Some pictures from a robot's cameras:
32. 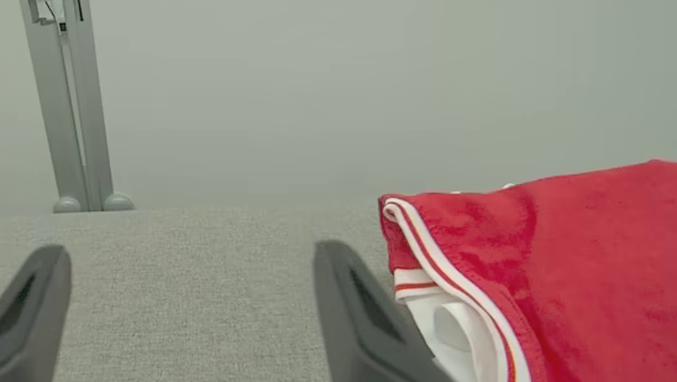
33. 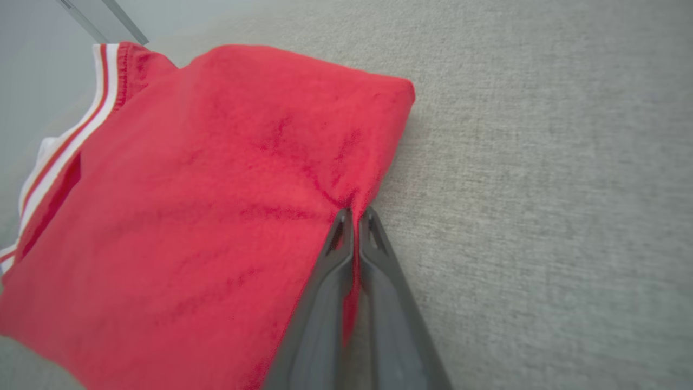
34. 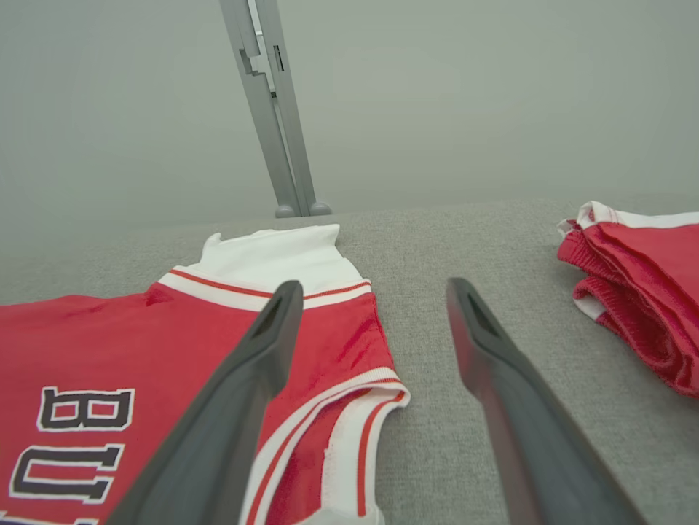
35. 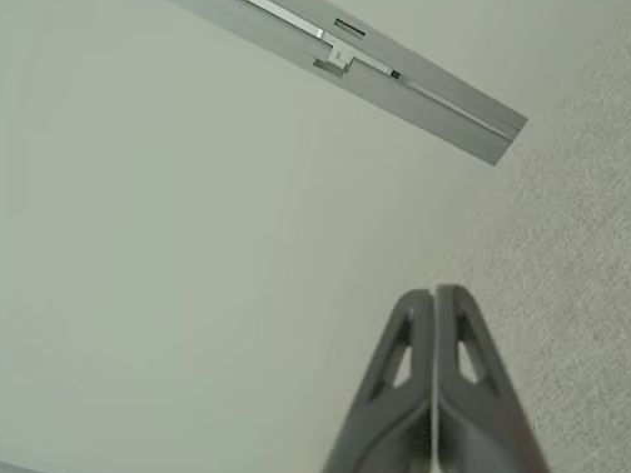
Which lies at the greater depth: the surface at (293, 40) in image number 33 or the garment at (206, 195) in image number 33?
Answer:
The surface at (293, 40) in image number 33
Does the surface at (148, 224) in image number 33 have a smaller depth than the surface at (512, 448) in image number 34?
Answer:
Nope
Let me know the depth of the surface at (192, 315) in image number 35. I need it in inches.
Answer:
Approximately 38.5 inches
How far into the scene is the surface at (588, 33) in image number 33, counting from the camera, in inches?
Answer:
Approximately 5.1 inches
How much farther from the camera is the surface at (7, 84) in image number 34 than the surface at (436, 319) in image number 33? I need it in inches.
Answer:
20.3 inches
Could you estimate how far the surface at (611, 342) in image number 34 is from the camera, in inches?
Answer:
Approximately 7.9 inches
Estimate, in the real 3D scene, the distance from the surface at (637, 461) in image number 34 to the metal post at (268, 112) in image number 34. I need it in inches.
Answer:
Approximately 24.2 inches
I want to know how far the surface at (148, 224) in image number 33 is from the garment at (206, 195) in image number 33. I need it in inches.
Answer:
Approximately 1.0 inches
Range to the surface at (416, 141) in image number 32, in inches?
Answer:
Approximately 31.9 inches
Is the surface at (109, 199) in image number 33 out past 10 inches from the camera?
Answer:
Nope
